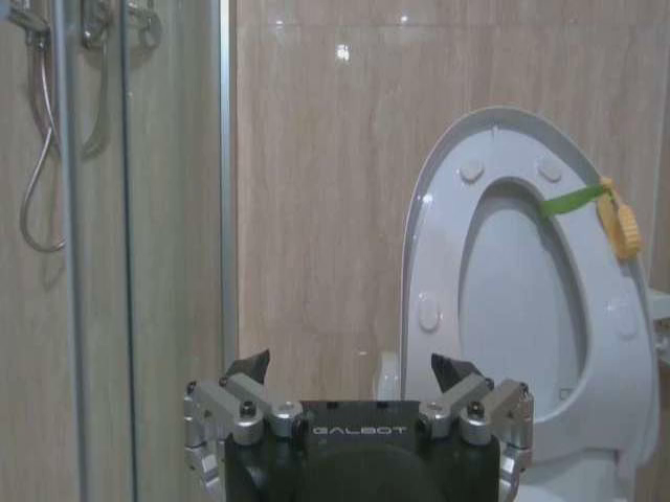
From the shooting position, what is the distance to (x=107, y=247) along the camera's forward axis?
0.483m

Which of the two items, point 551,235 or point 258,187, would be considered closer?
point 551,235

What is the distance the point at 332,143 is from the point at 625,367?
67.4 cm

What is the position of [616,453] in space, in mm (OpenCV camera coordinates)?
(418, 224, 509)

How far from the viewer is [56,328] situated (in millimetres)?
957

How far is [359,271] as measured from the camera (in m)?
0.882

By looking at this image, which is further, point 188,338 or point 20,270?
point 20,270

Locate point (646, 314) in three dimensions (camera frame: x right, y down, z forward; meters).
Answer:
(0.470, 0.068, 0.516)

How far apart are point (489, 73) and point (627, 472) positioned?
26.86 inches

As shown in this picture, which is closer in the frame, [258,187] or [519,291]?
[519,291]

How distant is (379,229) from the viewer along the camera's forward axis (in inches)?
34.58

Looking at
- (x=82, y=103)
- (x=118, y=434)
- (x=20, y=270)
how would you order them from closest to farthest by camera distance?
(x=82, y=103) < (x=118, y=434) < (x=20, y=270)

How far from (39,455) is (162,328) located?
26.51 inches

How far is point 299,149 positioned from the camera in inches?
34.72

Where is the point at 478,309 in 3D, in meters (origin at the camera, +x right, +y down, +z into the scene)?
(0.251, 0.072, 0.606)

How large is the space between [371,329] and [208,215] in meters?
0.460

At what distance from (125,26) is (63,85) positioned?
0.375ft

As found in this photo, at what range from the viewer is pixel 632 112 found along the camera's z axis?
2.754 feet

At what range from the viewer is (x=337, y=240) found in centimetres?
88.3

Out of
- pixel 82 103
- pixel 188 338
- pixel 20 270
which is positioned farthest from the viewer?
pixel 20 270

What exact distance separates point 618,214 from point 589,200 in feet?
0.143

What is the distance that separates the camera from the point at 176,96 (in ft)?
2.234

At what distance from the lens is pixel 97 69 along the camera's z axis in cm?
48.5
